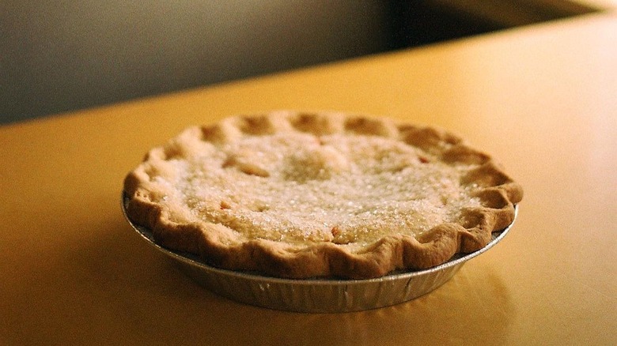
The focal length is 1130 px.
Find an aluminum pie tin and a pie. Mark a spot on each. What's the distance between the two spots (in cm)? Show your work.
Aluminum pie tin: pixel (318, 286), depth ≈ 62.6 cm
Pie: pixel (319, 196), depth ≈ 72.0 cm
Difference across the image ≈ 4.8 cm
Depth difference = 72.0 - 62.6 = 9.4 cm
Total distance = √(difference across the image² + depth difference²) = √(4.8² + 9.4²) = 10.6 cm
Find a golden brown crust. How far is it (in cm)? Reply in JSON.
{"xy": [323, 250], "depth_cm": 62.0}
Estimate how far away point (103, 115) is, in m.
0.969
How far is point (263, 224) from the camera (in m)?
0.669
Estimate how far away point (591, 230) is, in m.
0.755
